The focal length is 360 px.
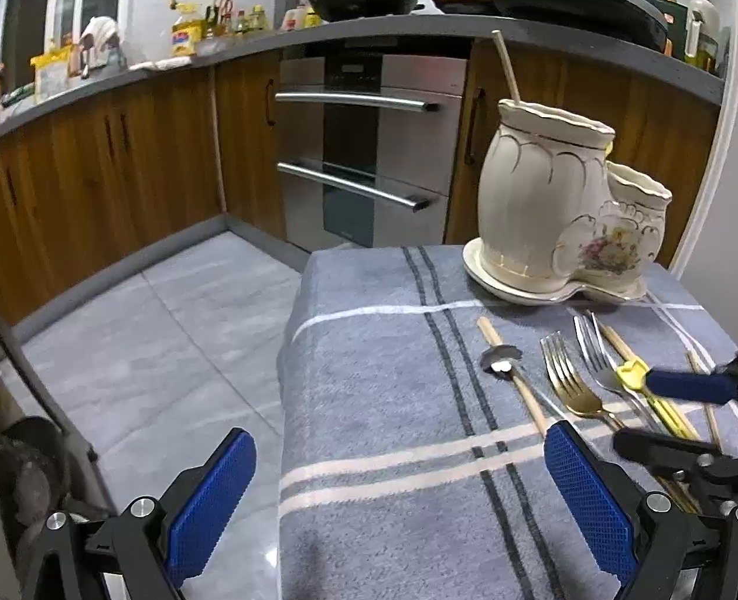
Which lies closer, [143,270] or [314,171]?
[314,171]

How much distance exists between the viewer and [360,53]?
670mm

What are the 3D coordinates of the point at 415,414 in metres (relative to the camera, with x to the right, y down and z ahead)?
(0.025, 0.062, 0.189)

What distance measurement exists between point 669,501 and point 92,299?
157.0 cm

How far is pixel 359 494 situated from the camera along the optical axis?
0.491 feet

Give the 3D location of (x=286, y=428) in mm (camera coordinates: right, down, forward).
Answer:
(-48, 71, 192)

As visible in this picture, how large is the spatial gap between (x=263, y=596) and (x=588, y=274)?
668 mm

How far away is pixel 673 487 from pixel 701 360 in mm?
161

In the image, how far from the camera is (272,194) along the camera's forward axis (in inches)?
45.03

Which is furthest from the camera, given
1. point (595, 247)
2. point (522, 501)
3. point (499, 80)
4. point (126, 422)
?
point (126, 422)

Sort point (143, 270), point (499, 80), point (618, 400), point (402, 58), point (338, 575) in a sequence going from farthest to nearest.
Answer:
1. point (143, 270)
2. point (402, 58)
3. point (499, 80)
4. point (618, 400)
5. point (338, 575)

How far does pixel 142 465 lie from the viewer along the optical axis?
627mm

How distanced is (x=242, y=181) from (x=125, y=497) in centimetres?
109.7

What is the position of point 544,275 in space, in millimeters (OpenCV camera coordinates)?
(128, -20, 242)

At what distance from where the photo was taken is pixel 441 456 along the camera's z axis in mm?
167

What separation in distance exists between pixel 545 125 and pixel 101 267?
1.45 m

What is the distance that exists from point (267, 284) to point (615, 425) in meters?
1.13

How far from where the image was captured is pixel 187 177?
4.080 ft

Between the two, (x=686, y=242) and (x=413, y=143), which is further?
(x=413, y=143)

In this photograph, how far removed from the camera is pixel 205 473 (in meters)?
0.08

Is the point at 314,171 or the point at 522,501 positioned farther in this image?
the point at 314,171

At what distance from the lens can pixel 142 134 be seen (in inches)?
39.86

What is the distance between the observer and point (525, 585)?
0.354ft
